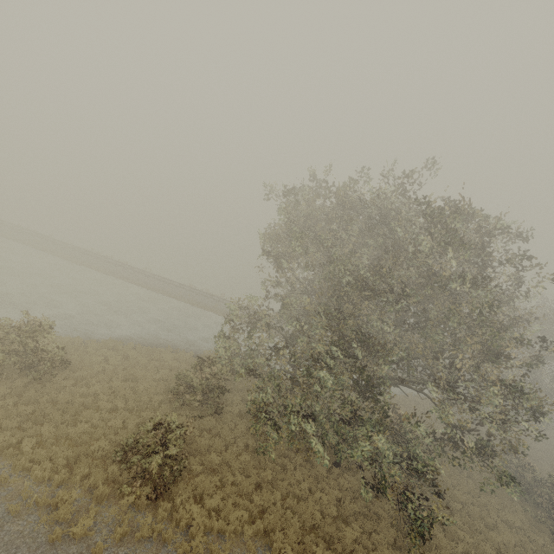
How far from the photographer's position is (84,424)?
12242mm

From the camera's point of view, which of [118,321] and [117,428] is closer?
[117,428]

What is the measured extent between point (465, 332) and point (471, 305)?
260 cm

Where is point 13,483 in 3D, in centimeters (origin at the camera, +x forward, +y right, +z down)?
(939, -894, 700)

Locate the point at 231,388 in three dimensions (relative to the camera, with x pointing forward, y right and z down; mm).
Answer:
(19562, -3209, 7856)

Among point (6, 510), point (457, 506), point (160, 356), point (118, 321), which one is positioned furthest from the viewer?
point (118, 321)

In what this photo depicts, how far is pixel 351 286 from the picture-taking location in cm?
1136

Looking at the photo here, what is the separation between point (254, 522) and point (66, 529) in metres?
6.51

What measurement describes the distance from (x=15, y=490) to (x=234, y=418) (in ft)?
31.3

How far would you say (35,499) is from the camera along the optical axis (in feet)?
30.1

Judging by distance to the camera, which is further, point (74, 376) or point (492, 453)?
point (74, 376)

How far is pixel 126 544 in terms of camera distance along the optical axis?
8.86 meters

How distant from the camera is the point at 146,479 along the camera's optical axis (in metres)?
10.5

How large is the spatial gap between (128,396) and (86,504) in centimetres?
571

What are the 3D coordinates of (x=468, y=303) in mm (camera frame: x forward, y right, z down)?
(10047, 6954, 958)

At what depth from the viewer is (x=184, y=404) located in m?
16.1

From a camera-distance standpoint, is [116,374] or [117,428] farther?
[116,374]

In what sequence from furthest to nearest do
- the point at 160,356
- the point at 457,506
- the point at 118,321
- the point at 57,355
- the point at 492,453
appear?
the point at 118,321, the point at 160,356, the point at 457,506, the point at 57,355, the point at 492,453

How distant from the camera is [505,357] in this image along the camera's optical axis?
11.2 m

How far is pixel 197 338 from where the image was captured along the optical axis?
25672 millimetres
